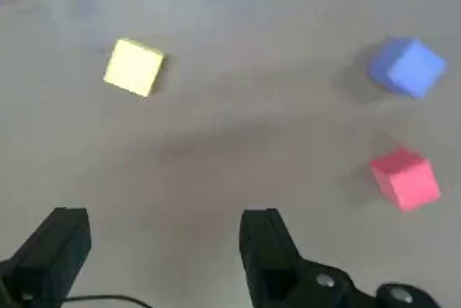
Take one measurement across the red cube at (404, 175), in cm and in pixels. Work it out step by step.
Physical size ≈ 8.8 cm
Endpoints: (393, 150), (418, 206)
Size in pixels = √((418 − 393)² + (206 − 150)²) = 61 px
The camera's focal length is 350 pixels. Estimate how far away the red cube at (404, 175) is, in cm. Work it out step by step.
Depth = focal length × physical size / size in pixels = 350 × 8.8 / 61 = 50.5 cm
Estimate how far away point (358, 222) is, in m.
0.58
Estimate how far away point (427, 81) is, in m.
0.47
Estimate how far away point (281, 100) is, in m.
0.54
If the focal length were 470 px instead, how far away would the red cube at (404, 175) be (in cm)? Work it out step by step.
Depth = focal length × physical size / size in pixels = 470 × 8.8 / 61 = 67.8 cm
